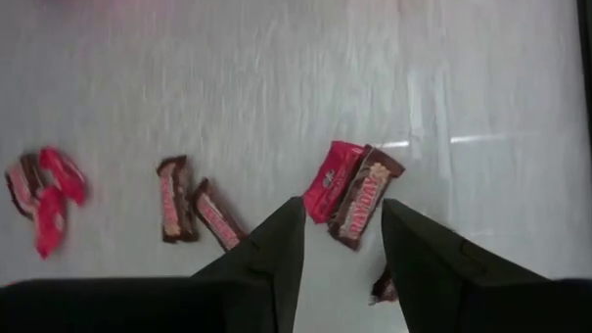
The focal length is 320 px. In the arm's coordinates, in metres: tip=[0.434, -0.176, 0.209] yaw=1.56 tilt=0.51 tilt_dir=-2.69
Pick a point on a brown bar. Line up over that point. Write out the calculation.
Brown bar: at (353, 192)
Spot straight below the gripper: (376, 196)
Error right in the image ≈ -0.019 m
Error up in the image ≈ 0.005 m
Image right, in the arm's axes = (cos(yaw), sin(yaw)) = (cos(1.56), sin(1.56)) = (0.011, 1.000)
Image up, in the arm's axes = (-sin(yaw), cos(yaw)) = (-1.000, 0.011)
Move = error right × image right + error up × image up = -0.019 × (0.011, 1.000) + 0.005 × (-1.000, 0.011) = (-0.005, -0.019) m
New position = tip + move = (0.434, -0.176) + (-0.005, -0.019) = (0.429, -0.195) m
Distance to move = √((-0.005)² + (-0.019)²) = 0.01965 m
Lined up already (within 0.02 m)? 0.01965 < 0.02, so yes
